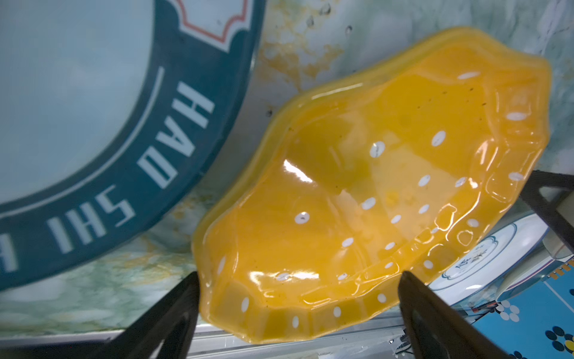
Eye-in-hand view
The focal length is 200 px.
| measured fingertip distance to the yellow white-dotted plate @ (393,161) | 0.073 m |
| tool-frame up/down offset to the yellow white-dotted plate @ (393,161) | 0.045 m up |
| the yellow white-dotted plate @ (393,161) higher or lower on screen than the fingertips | higher |
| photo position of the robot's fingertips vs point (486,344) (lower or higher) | higher |
